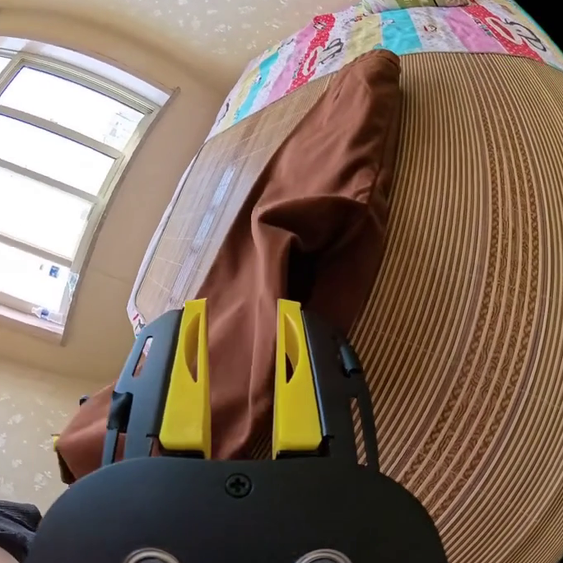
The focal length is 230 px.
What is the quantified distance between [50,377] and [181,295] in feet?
4.82

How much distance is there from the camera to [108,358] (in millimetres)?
1287

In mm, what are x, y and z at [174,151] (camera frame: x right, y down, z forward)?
(-713, -951, 1378)

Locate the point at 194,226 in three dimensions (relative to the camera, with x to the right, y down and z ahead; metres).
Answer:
(-0.270, -0.180, 0.684)

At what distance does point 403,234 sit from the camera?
0.851 feet

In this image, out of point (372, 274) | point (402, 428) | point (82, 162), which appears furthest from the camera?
point (82, 162)

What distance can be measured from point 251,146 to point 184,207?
0.38m

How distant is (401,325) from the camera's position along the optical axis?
8.80 inches

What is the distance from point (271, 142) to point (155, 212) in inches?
47.12

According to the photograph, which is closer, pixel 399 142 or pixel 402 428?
pixel 402 428

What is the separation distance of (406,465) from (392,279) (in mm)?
191

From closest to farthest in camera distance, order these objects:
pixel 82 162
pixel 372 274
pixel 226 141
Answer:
pixel 372 274 < pixel 226 141 < pixel 82 162

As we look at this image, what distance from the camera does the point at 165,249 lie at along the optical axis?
81.4 cm

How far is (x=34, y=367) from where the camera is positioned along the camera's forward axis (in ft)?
2.91

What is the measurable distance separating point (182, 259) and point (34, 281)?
4.846ft

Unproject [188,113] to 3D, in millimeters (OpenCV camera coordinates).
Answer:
(-612, -1283, 1371)

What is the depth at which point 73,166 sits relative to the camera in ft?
3.57

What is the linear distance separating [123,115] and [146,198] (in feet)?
2.59

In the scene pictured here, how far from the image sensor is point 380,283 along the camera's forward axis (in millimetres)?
255

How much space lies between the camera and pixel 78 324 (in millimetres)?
1121

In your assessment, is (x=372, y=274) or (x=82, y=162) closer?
(x=372, y=274)

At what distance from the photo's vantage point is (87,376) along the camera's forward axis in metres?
1.18
